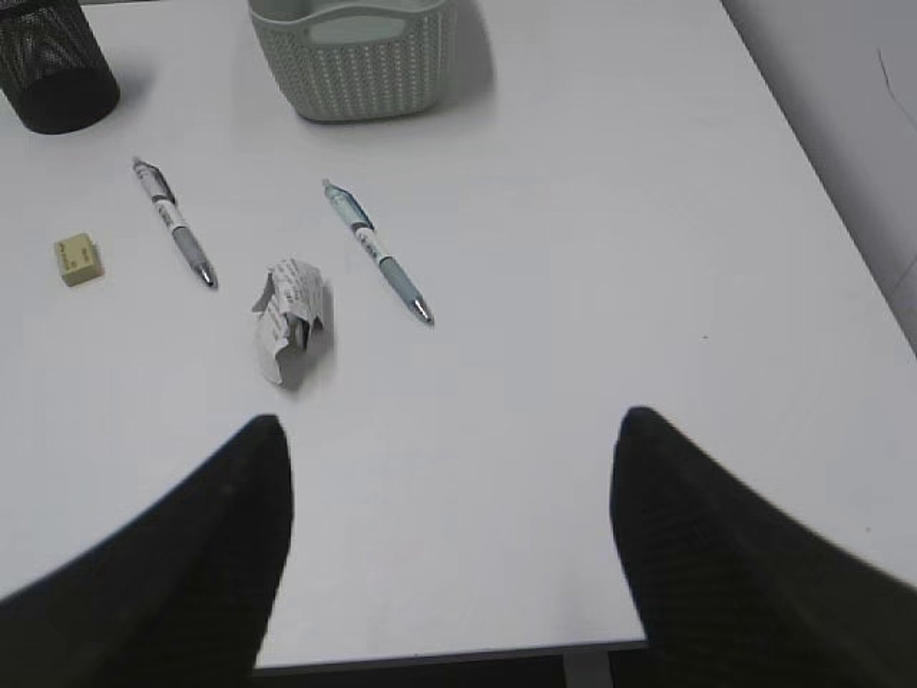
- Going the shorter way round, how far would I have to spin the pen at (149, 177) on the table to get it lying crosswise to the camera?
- 57°
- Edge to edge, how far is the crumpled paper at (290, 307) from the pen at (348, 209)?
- 3.8 centimetres
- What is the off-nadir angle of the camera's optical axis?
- 35°
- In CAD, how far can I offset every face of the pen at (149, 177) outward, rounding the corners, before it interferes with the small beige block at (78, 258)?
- 4.4 centimetres
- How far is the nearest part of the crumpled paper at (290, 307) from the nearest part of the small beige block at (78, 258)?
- 10.6 centimetres
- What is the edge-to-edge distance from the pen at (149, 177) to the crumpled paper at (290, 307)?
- 3.2 centimetres
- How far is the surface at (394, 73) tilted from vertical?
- 7°
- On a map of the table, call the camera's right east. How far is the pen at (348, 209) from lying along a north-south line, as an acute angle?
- 28°
